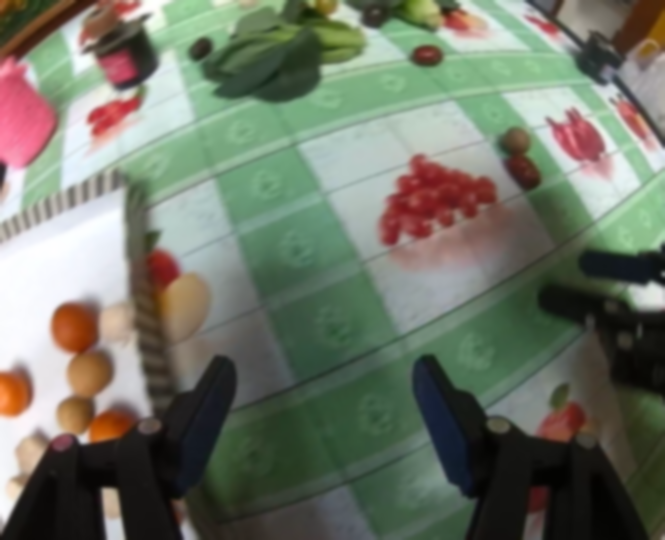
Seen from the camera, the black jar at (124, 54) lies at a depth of 0.196 m.
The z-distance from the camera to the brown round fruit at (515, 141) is 0.196 m.
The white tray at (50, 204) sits 0.151 m from the camera.
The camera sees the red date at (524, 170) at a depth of 0.191 m.
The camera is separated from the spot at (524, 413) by 0.155 m.
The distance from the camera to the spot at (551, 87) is 0.250 m.
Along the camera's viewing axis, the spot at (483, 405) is 0.157 m out.
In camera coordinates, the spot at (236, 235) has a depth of 0.185 m.
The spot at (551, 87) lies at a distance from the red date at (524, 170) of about 0.174 m.
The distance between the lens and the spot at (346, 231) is 0.187 m.
